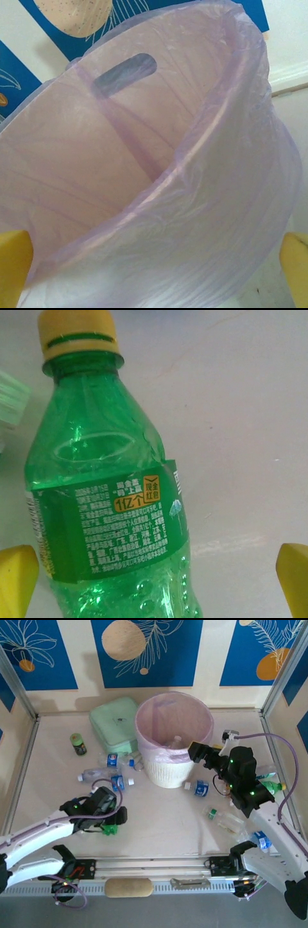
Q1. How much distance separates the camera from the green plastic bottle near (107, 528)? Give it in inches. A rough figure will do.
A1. About 3 inches.

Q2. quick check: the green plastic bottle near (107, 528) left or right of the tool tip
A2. Left.

